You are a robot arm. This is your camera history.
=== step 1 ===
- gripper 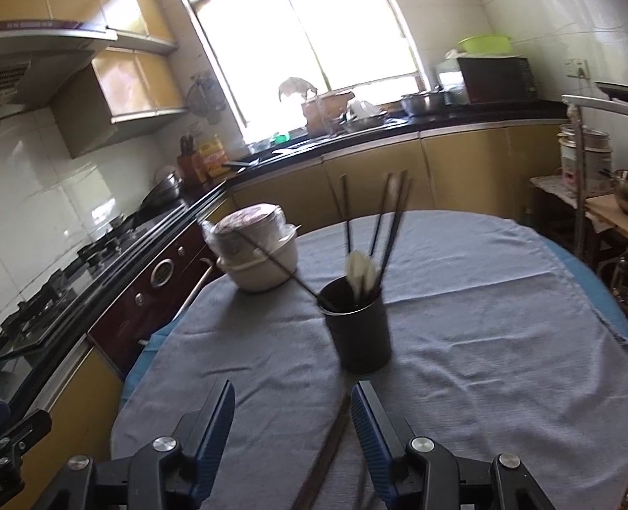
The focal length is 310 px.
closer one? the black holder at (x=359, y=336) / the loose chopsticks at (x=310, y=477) The loose chopsticks.
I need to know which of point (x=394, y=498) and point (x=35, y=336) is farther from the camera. Point (x=35, y=336).
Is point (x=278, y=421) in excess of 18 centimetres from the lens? Yes.
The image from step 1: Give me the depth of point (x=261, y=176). ~127.8 centimetres.
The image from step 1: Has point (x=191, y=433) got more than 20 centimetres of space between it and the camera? No.
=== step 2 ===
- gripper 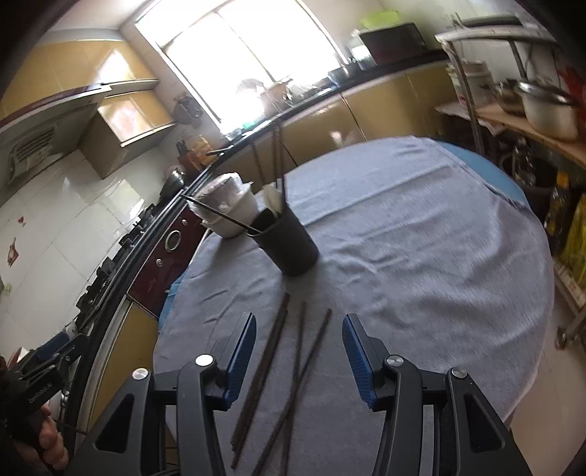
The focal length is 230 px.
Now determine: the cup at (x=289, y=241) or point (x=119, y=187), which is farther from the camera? Point (x=119, y=187).
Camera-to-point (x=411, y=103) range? ~92.6 centimetres.
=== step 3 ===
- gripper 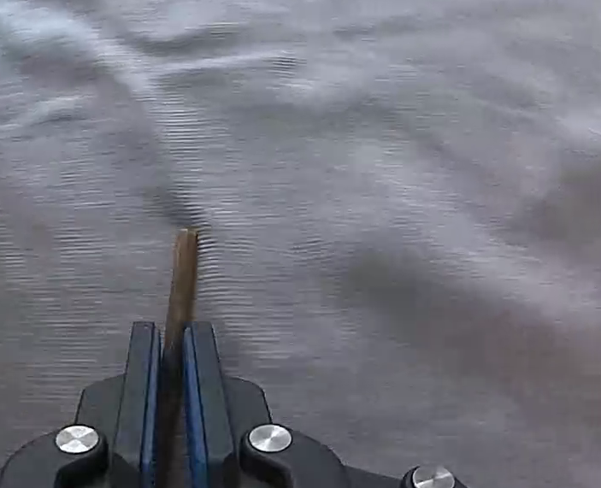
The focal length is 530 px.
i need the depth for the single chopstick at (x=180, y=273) ~13.5 centimetres.
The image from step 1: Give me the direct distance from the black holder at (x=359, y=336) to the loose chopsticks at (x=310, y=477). ~16.6 centimetres.
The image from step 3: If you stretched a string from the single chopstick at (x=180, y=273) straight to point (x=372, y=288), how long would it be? ~5.0 centimetres.
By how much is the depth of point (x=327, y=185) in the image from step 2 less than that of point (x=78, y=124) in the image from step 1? 42.8 centimetres.
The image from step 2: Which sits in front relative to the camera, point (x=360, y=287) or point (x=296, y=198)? Point (x=360, y=287).
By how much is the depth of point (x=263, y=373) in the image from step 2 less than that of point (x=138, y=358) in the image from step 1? 26.9 centimetres.
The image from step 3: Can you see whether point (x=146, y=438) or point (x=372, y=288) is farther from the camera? Point (x=372, y=288).
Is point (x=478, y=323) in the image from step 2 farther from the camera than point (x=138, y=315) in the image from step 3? Yes.
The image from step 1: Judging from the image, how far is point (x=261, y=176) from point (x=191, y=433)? ~128.1 centimetres.
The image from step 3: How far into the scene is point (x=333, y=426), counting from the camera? ~12.6 centimetres.
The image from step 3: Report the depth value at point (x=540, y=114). ~16.0 centimetres.
